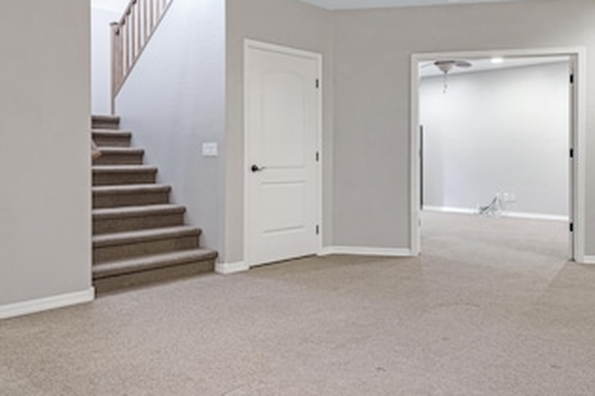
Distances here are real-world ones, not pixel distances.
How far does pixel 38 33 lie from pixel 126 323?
203 cm

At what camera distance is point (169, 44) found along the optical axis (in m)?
5.66

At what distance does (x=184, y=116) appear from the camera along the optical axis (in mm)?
5440

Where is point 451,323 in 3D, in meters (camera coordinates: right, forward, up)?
(0.99, 3.52, -0.79)

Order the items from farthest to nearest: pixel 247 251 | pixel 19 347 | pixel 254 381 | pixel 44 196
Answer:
pixel 247 251 → pixel 44 196 → pixel 19 347 → pixel 254 381

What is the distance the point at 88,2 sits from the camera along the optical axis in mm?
4015

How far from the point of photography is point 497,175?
944 centimetres

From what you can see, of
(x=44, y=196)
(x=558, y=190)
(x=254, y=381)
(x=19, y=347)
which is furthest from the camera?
(x=558, y=190)

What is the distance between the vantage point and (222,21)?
494cm

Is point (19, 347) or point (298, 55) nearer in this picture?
point (19, 347)

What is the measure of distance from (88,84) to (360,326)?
8.44 feet

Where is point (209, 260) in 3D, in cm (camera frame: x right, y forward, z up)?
(-78, 509, -55)

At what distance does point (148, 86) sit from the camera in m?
5.95

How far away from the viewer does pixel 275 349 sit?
310cm

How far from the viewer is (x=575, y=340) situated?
3.16 m

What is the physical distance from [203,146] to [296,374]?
9.54ft

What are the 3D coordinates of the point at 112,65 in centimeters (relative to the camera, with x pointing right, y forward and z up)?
(-235, 713, 172)

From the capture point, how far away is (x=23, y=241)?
3823mm

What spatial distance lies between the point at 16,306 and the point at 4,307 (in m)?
0.07

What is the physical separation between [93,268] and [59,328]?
0.97 metres

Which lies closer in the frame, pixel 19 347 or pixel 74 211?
pixel 19 347

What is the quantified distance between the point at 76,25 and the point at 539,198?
7.60 m

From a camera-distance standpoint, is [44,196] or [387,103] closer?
[44,196]
